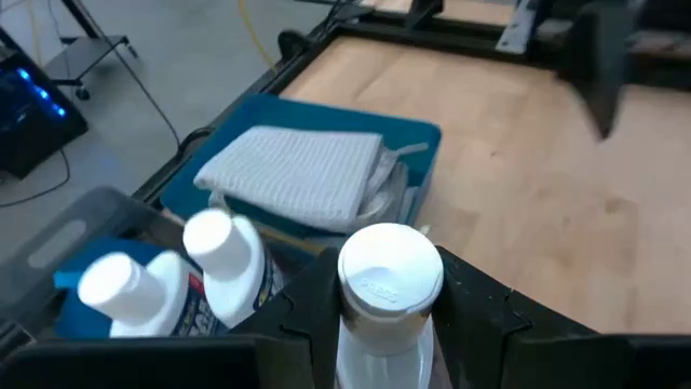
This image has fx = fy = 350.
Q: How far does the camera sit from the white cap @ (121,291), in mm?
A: approx. 159 mm
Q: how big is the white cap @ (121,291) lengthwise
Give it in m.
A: approx. 0.038 m
